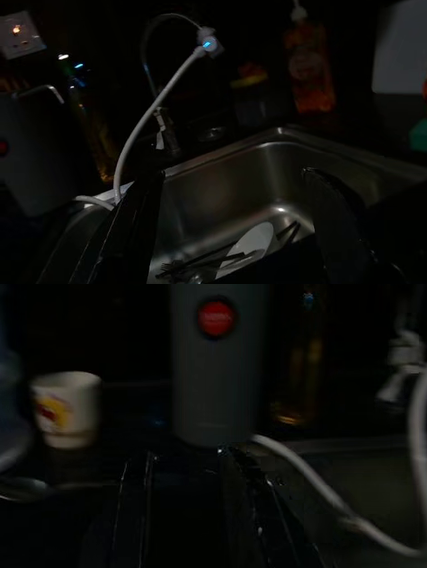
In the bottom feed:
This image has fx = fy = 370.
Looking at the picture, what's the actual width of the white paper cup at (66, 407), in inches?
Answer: 3.2in
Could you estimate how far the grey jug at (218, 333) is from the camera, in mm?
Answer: 416mm
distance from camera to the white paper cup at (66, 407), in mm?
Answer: 448mm
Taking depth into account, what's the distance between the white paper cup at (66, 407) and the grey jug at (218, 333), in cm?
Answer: 20.1cm
